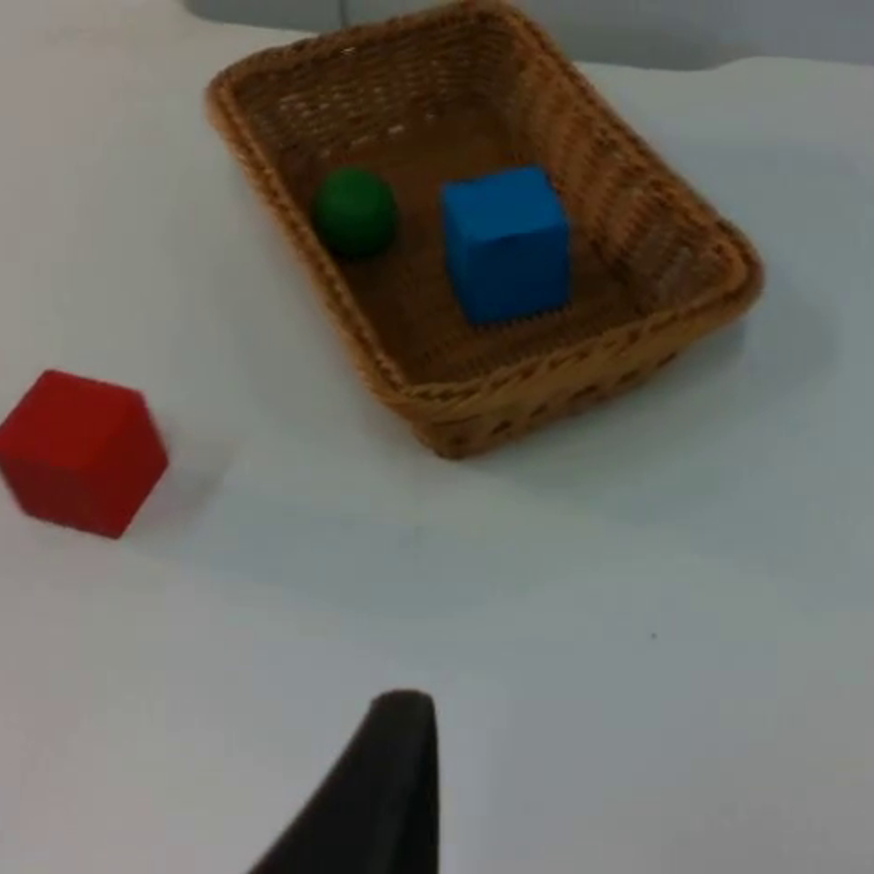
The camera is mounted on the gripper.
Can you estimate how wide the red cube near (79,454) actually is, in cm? Looks like 6.6 centimeters.
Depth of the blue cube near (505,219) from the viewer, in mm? The camera is 516 millimeters from the blue cube near (505,219).
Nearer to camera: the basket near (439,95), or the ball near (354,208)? The ball sits closer.
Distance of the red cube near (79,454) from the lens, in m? I'd estimate 0.459 meters.
